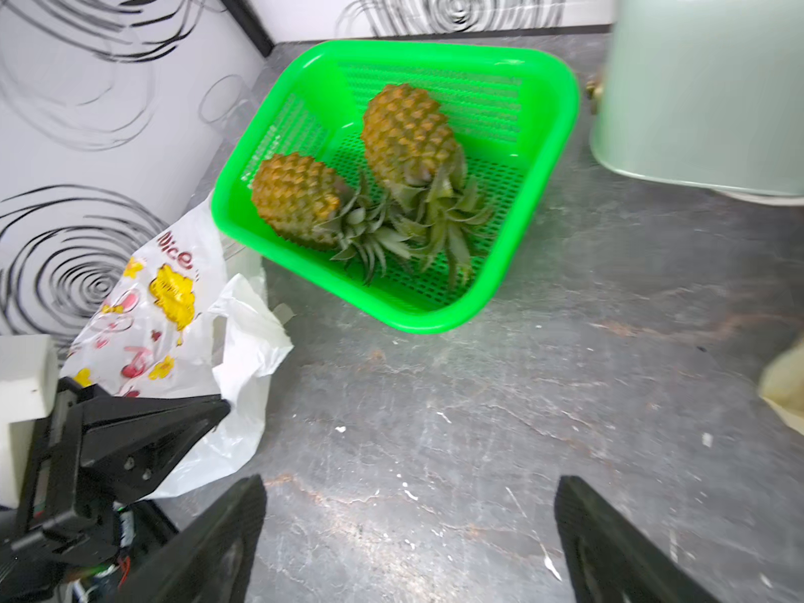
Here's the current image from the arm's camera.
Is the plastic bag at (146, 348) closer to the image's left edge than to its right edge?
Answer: yes
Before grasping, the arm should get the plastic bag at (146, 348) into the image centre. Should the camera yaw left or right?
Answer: left
